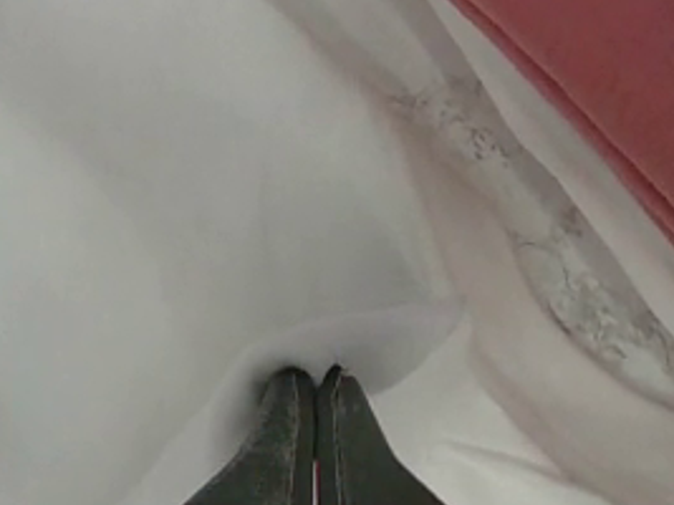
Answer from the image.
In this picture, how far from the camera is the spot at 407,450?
26.1 centimetres
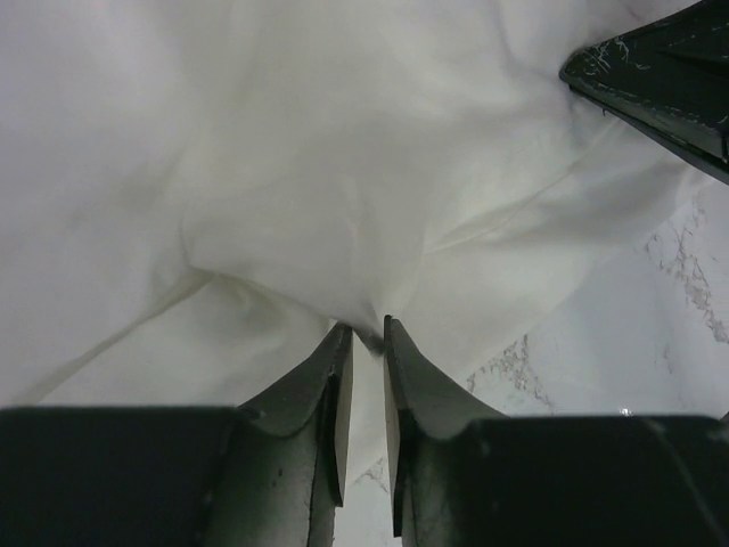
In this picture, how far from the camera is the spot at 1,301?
13.3 centimetres
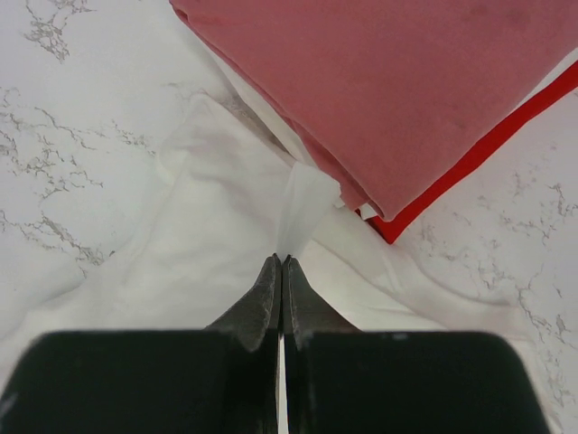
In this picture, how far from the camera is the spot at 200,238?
27.0 centimetres
